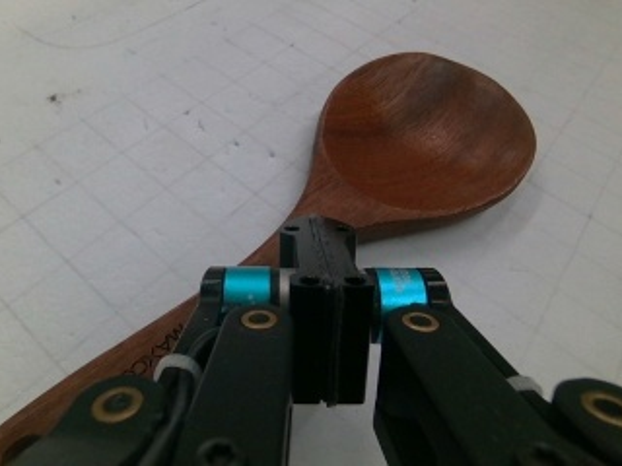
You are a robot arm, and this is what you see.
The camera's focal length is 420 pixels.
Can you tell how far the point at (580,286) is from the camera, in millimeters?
148 mm
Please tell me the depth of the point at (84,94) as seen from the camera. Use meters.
0.162 m
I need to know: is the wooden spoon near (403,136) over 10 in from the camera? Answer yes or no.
no
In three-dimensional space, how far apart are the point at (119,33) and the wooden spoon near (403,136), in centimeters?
13.7 cm
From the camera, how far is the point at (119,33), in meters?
0.187 m
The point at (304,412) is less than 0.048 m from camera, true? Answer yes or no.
no
